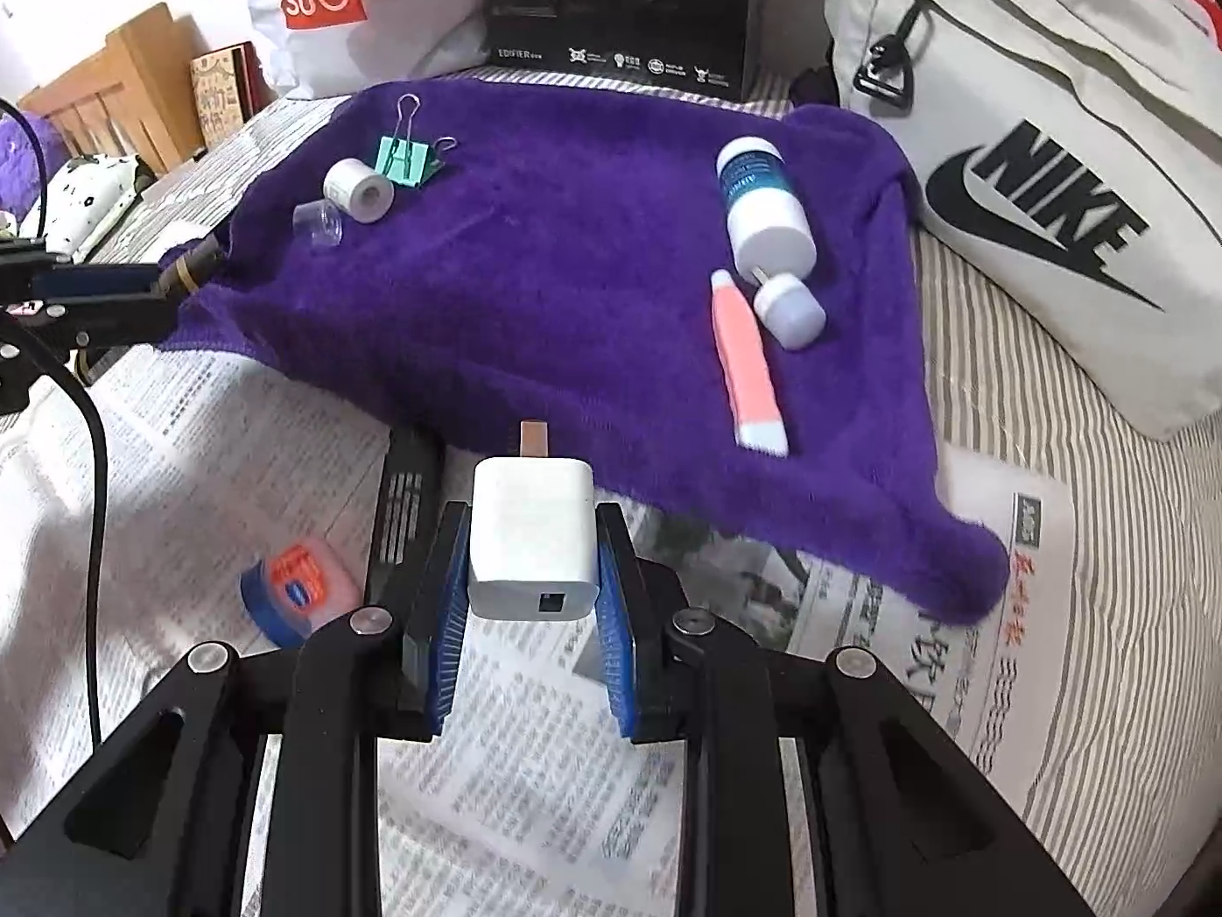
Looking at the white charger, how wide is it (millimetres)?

25

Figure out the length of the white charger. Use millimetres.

44

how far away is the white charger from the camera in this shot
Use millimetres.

101

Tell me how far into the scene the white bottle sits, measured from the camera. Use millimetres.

197

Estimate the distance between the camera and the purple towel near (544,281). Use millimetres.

234

